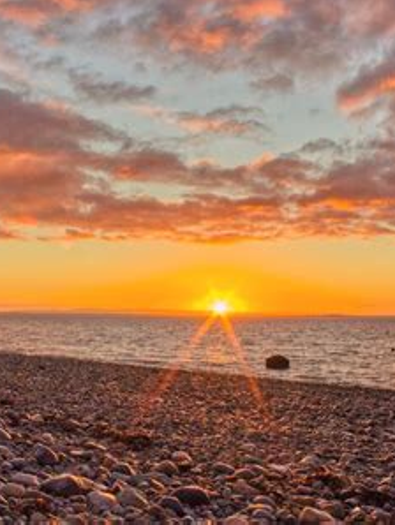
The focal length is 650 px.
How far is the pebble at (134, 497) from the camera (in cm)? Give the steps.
Edge pixels: (116, 496), (148, 501)
True size ~ 39.7 cm
Apparent size = sqrt((148 - 116)**2 + (501 - 496)**2) = 32 px
Depth = focal length * true size / apparent size = 650 * 39.7 / 32 = 806.4 cm
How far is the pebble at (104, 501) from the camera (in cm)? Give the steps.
Edge pixels: (86, 499), (118, 502)
True size ~ 37.6 cm
Apparent size = sqrt((118 - 86)**2 + (502 - 499)**2) = 32 px
Depth = focal length * true size / apparent size = 650 * 37.6 / 32 = 763.8 cm
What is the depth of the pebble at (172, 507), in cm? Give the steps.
Edge pixels: (160, 499), (185, 513)
True size ~ 36.1 cm
Apparent size = sqrt((185 - 160)**2 + (513 - 499)**2) = 29 px
Depth = focal length * true size / apparent size = 650 * 36.1 / 29 = 809.1 cm
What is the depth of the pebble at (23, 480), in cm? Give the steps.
Edge pixels: (12, 475), (38, 484)
True size ~ 36.5 cm
Apparent size = sqrt((38 - 12)**2 + (484 - 475)**2) = 28 px
Depth = focal length * true size / apparent size = 650 * 36.5 / 28 = 847.3 cm
